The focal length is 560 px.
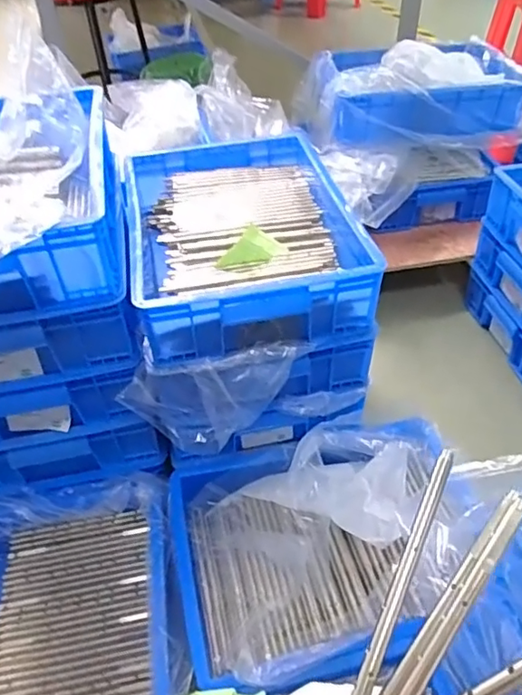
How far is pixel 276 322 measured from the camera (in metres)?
0.696

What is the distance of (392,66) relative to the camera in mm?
1146

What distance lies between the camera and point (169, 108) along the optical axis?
1126mm

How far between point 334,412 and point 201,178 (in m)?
0.443

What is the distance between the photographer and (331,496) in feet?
2.388

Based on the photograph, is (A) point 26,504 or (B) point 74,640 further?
(A) point 26,504

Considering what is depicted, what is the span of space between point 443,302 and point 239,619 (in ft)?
2.730

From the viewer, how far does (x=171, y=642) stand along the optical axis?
2.158ft

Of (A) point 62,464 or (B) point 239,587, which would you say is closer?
(B) point 239,587

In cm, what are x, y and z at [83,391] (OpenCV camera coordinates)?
(-23.2, 5.8, 72.8)

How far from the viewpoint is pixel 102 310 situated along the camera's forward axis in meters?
0.638

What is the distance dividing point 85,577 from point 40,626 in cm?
7.8

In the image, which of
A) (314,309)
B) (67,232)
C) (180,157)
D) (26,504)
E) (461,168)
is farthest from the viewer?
(461,168)

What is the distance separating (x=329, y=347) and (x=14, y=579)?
530mm

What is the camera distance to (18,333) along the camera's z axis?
0.634 metres

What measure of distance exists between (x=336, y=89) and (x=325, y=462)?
781mm

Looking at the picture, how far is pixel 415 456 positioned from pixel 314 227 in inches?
14.37

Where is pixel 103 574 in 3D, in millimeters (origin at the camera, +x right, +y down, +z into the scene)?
(-216, 312, 762)

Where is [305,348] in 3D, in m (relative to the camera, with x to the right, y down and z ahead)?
(0.057, 0.002, 0.711)

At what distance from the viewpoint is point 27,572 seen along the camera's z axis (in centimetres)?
76.3

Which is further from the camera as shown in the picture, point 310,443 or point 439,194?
point 439,194

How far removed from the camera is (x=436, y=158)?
1187 millimetres

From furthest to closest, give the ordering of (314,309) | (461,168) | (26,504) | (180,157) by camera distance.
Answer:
(461,168) → (180,157) → (26,504) → (314,309)
